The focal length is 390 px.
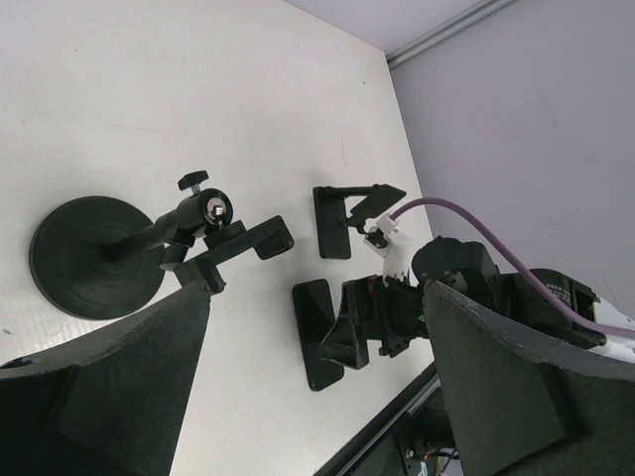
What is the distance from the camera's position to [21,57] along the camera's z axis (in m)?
0.332

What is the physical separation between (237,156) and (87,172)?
0.185 m

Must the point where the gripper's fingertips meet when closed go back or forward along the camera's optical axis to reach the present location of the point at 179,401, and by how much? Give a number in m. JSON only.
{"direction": "back", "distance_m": 0.032}

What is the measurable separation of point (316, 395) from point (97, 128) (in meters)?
0.404

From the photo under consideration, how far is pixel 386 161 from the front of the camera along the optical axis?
2.642 ft

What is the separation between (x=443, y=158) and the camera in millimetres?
915

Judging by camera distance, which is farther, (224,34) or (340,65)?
(340,65)

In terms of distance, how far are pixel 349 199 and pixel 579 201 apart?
1.552 ft

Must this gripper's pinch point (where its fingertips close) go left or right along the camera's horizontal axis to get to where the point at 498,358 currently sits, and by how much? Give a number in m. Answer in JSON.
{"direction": "right", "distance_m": 0.042}

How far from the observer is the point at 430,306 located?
0.460 ft

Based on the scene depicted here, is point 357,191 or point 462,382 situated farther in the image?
point 357,191

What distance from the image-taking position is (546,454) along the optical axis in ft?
0.233

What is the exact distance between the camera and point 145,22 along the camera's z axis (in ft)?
1.421

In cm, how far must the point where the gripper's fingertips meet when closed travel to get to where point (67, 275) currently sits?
26.4

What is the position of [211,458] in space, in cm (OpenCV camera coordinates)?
(-10.9, 21.7, 39.0)

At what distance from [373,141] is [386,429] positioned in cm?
53.0

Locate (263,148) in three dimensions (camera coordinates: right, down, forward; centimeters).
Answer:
(-7.8, -13.3, 53.8)

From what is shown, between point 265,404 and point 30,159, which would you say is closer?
point 30,159

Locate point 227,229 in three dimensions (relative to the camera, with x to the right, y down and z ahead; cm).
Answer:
(-5.7, -0.9, 24.0)

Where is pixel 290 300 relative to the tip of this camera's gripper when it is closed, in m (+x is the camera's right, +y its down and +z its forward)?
(-0.037, 0.058, 0.369)

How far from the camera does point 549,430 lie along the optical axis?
0.068m

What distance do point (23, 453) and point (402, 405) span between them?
0.687m

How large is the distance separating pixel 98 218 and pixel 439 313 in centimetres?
32.2

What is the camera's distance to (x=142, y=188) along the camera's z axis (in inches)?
15.42

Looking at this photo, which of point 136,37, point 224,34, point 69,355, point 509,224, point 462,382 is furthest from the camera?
point 509,224

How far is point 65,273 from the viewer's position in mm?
315

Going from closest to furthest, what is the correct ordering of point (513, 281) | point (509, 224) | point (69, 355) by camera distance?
1. point (69, 355)
2. point (513, 281)
3. point (509, 224)
